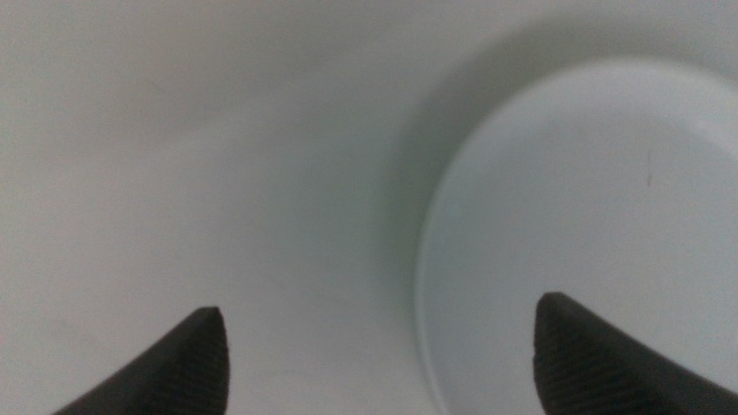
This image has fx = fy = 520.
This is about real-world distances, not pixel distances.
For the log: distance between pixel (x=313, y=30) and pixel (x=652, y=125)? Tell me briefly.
16.8 centimeters or so.

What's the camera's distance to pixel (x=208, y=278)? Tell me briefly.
The depth is 21.3 centimeters.

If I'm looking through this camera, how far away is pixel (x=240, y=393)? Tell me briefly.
About 20.9 centimeters from the camera.

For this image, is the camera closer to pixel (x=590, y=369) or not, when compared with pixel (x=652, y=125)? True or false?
true

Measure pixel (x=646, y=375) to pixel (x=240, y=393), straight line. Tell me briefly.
Best guess: 16.6 centimeters.

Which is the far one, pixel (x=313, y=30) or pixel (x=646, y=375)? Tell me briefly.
Pixel (x=313, y=30) is deeper.

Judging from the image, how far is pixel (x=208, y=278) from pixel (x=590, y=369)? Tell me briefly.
Straight line: 15.9 centimeters.

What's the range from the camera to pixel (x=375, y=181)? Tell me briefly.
Maybe 23.2 centimeters.

